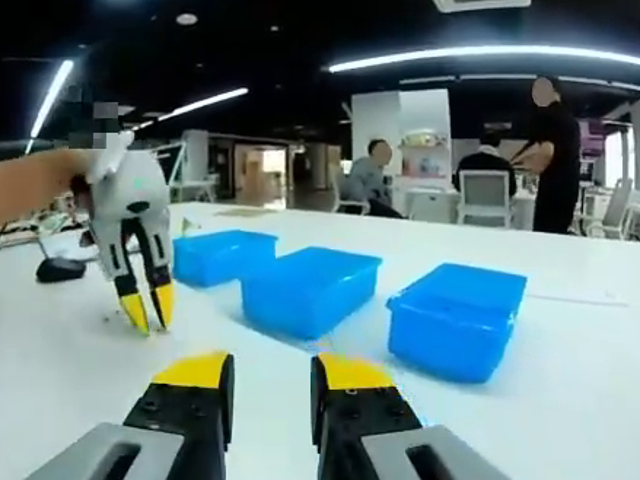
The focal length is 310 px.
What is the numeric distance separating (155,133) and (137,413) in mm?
5356

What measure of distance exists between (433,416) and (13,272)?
694 mm

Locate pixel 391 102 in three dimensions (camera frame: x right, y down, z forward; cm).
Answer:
(123.8, -220.0, 461.4)

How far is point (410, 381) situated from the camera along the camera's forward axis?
9.34 inches

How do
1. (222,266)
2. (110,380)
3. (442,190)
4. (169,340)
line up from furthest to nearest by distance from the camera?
(442,190)
(222,266)
(169,340)
(110,380)

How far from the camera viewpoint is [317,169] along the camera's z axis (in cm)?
475.6

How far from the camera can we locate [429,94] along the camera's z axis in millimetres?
3642

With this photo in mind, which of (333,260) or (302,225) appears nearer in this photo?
(333,260)

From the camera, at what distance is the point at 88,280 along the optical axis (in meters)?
0.403

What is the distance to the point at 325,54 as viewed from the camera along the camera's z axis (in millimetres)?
3510

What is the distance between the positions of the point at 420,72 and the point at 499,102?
4.933ft

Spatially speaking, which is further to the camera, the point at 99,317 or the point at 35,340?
the point at 99,317

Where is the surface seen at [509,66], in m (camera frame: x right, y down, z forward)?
(2.967, -2.423, 3.414)

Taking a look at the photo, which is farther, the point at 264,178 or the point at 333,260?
the point at 264,178

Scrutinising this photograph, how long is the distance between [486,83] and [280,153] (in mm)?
3764

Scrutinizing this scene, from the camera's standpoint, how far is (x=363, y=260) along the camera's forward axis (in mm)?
434

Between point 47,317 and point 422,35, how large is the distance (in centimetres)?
386.0

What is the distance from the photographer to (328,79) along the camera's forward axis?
4333mm

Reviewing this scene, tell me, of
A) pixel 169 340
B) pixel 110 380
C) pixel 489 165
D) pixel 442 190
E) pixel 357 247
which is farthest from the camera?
pixel 442 190

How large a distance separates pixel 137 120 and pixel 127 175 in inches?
208.70

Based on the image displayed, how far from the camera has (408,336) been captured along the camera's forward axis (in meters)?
0.265

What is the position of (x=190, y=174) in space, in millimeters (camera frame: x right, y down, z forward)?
(-2012, -1014, 4420)

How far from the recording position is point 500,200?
7.304 ft
